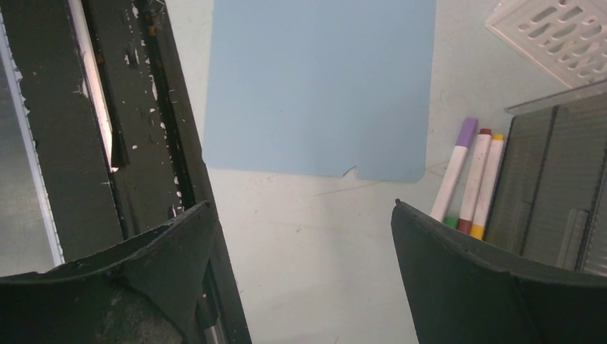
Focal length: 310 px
depth to the point at 493,140:
0.303 metres
d(the point at 89,102, the point at 209,71):
0.114 metres
the point at 89,102 depth from viewpoint:
0.285 metres
measured depth of the point at 536,202:
0.248 metres
the point at 446,227 vs the point at 257,317 farther:
the point at 257,317
depth of the point at 209,71:
0.297 metres
distance from camera to the point at 582,216:
0.206 metres
